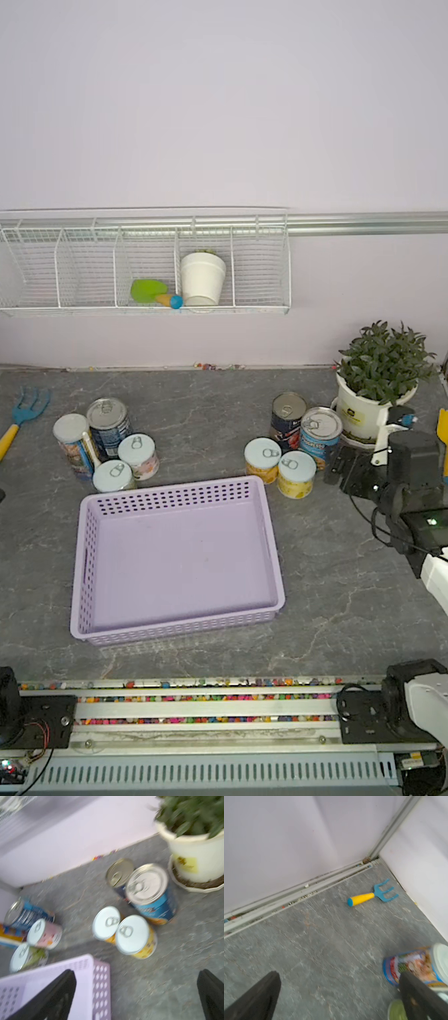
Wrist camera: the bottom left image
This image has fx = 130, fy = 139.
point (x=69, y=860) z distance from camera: 59.5 centimeters
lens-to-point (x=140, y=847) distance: 44.1 centimeters
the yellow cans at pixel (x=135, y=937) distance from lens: 26.0 centimeters
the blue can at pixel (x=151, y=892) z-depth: 22.6 centimeters
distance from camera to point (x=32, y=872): 70.2 centimeters
